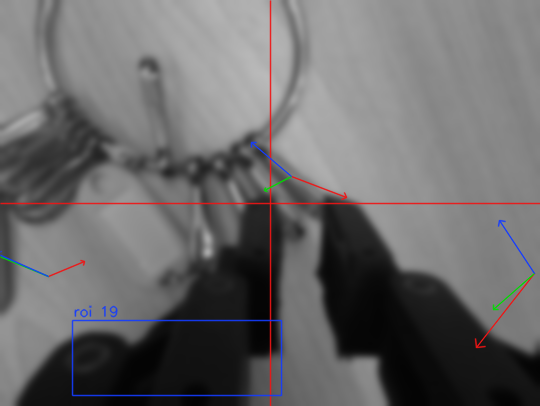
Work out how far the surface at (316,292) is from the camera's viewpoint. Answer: ~133 mm
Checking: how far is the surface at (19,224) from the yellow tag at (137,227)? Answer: ~39 mm
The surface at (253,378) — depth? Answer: ~132 mm
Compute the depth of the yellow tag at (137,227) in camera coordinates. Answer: ~123 mm
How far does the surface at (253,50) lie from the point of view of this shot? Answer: ~126 mm
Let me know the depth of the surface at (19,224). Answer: ~121 mm
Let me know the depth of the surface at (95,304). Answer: ~124 mm
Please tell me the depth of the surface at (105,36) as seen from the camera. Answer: ~121 mm
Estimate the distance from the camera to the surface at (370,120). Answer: ~131 mm
